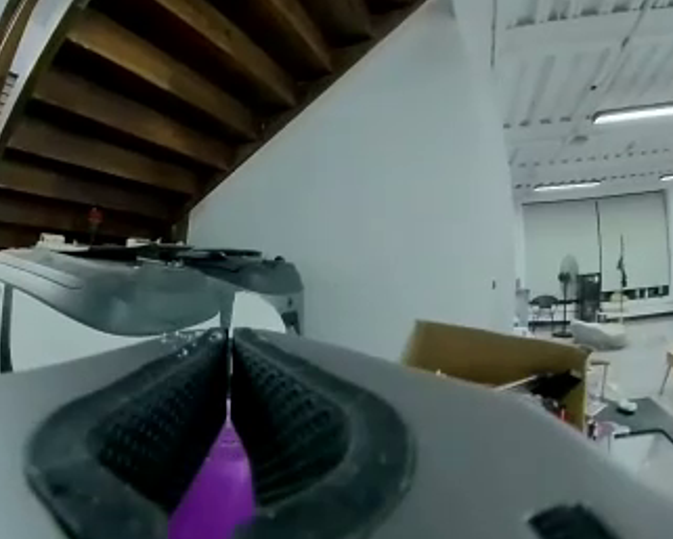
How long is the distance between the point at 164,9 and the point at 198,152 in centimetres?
82.2

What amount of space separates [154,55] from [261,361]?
51.11 inches

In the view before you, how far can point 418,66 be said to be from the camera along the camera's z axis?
1.427m

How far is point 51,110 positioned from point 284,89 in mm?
1109

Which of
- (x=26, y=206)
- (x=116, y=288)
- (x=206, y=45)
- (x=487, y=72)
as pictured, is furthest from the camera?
(x=487, y=72)

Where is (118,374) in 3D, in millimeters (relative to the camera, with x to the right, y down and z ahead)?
(-52, 30, 70)

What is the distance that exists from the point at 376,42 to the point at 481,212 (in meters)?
0.981

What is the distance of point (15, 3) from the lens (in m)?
0.635

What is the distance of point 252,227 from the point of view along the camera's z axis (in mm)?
1745

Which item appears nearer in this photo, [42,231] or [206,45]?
[206,45]

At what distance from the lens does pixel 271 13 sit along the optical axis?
0.975 m

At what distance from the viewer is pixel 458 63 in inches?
54.88

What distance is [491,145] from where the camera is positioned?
1548mm

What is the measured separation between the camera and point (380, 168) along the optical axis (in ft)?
5.067

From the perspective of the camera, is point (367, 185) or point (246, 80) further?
point (367, 185)

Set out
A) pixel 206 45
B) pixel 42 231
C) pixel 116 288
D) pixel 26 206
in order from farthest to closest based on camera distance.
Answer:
pixel 42 231 → pixel 26 206 → pixel 206 45 → pixel 116 288

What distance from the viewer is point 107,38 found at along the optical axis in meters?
0.680

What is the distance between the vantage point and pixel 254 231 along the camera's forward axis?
1.748 metres

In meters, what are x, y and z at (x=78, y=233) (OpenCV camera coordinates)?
(-1.462, -0.126, 1.440)

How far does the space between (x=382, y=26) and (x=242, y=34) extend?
0.776 meters

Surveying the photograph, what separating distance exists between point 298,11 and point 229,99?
1.777ft

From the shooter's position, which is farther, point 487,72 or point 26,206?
point 487,72

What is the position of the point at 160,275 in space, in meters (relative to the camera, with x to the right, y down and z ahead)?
(-0.356, 0.028, 0.597)
